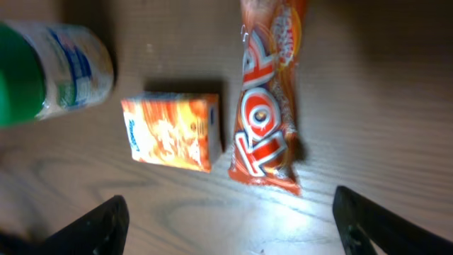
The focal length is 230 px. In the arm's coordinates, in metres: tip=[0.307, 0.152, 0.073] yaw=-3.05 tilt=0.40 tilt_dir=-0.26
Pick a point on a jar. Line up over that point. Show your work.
Jar: at (42, 71)
Spot straight below the gripper: (257, 159)
Gap right in the picture ≈ -0.138 m
Gap up in the picture ≈ 0.052 m
Picture right, in the arm's axes = (cos(yaw), sin(yaw)) = (cos(-3.05), sin(-3.05)) = (-0.996, -0.091)
Picture up, in the arm's axes = (-sin(yaw), cos(yaw)) = (0.091, -0.996)
Move = gap right × picture right + gap up × picture up = -0.138 × (-0.996, -0.091) + 0.052 × (0.091, -0.996) = (0.142, -0.039) m
New position = tip + move = (0.307, 0.152) + (0.142, -0.039) = (0.449, 0.113) m
Distance to move = √(0.142² + (-0.039)²) = 0.147 m
Lined up to begin with (within 0.02 m)? 0.147 ≥ 0.02, so no
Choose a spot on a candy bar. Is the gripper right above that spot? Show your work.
Candy bar: at (265, 120)
Spot straight below the gripper: (257, 159)
Gap right in the picture ≈ 0.004 m
Gap up in the picture ≈ 0.025 m
Picture right, in the arm's axes = (cos(yaw), sin(yaw)) = (cos(-3.05), sin(-3.05)) = (-0.996, -0.091)
Picture up, in the arm's axes = (-sin(yaw), cos(yaw)) = (0.091, -0.996)
Move = gap right × picture right + gap up × picture up = 0.004 × (-0.996, -0.091) + 0.025 × (0.091, -0.996) = (-0.002, -0.025) m
New position = tip + move = (0.307, 0.152) + (-0.002, -0.025) = (0.305, 0.127) m
Distance to move = √((-0.002)² + (-0.025)²) = 0.025 m
Lined up (within 0.02 m)? 0.025 ≥ 0.02, so no
